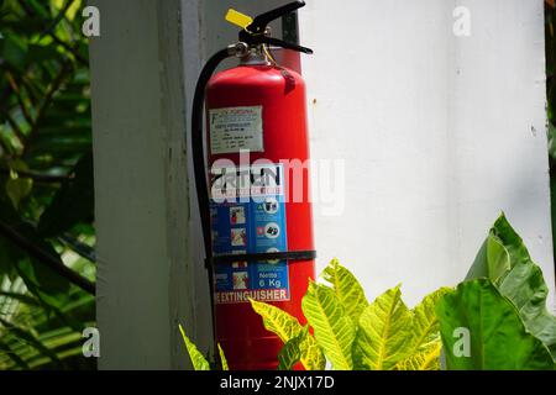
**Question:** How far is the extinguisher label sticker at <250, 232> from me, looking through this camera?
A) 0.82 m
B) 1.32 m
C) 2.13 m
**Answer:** C

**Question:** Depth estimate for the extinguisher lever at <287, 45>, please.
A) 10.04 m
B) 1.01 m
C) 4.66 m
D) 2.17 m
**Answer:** D

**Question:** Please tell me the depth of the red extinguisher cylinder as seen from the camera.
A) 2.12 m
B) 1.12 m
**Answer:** A

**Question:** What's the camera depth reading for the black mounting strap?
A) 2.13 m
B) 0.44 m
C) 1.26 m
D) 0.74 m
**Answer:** A

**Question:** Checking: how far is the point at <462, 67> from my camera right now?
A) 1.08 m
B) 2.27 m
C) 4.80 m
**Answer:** B

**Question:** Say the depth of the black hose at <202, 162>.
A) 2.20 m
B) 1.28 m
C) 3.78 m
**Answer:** A

